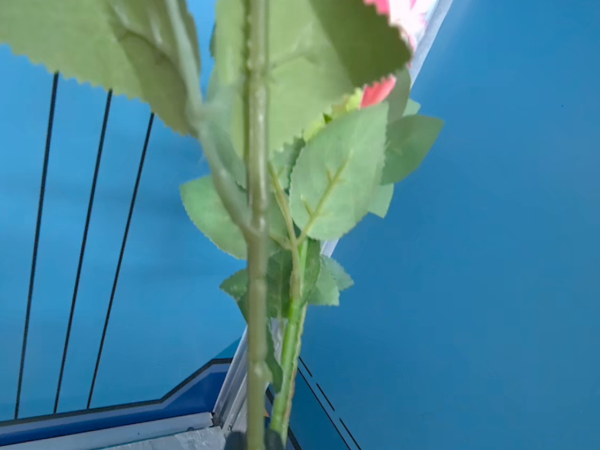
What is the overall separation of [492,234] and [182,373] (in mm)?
382

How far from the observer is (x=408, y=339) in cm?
34.1

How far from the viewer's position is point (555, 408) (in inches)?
10.01

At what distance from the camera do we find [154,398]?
0.446 meters

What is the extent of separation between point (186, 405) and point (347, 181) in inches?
18.10

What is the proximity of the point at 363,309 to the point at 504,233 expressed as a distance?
0.146 m

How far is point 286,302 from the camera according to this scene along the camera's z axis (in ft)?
0.522

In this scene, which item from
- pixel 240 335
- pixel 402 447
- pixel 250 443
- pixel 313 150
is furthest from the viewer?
pixel 240 335

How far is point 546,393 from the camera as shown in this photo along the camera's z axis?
10.20 inches

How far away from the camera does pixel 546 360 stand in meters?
0.263

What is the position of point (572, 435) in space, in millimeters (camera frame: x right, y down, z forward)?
(170, 125, 246)

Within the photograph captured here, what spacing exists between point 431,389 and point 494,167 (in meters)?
0.177

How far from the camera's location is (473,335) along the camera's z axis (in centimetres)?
29.9

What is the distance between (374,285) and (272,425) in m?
0.232

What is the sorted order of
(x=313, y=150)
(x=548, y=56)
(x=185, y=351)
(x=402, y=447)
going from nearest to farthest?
(x=313, y=150) → (x=548, y=56) → (x=402, y=447) → (x=185, y=351)

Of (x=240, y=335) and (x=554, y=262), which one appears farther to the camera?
(x=240, y=335)

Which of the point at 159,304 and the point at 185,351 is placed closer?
the point at 159,304

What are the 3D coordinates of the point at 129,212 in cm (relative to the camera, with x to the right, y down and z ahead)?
(-16.1, -1.1, 32.0)

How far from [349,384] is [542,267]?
0.681 ft

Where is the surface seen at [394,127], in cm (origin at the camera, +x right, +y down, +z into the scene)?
(4.1, -4.1, 17.5)

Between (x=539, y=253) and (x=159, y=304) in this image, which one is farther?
(x=159, y=304)

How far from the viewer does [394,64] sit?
77 millimetres

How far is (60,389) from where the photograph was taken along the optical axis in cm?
36.2
